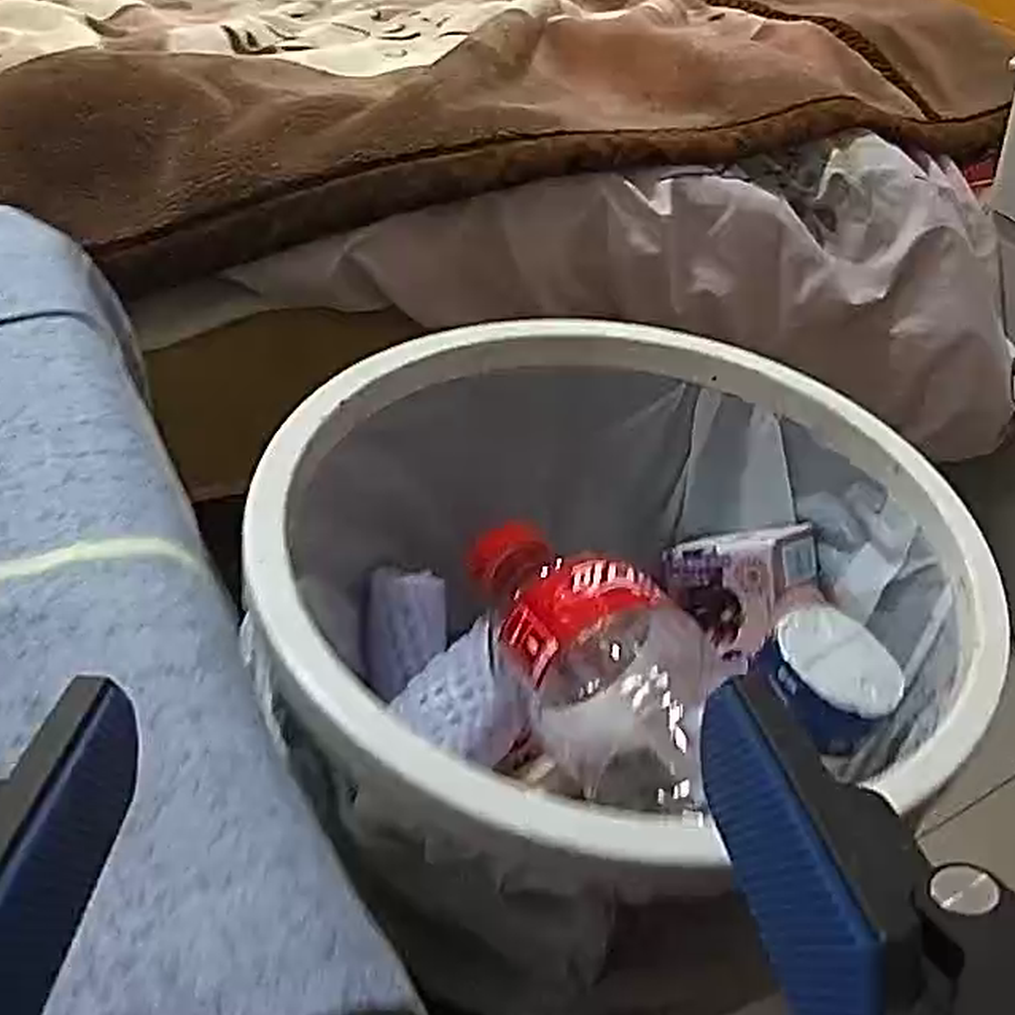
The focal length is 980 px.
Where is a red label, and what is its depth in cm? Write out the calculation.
Pixel: (573, 598)
Opposite edges: (506, 650), (632, 566)
Span in pixels = sqrt((632 - 506)**2 + (650 - 566)**2) = 151 px
Real span ~ 4.7 cm
Distance = focal length * real span / span in pixels = 980 * 4.7 / 151 = 30.5 cm
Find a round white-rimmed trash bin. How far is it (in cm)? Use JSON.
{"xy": [528, 907], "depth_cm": 21.3}
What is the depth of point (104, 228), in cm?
61.0
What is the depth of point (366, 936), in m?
0.189
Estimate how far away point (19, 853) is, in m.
0.078
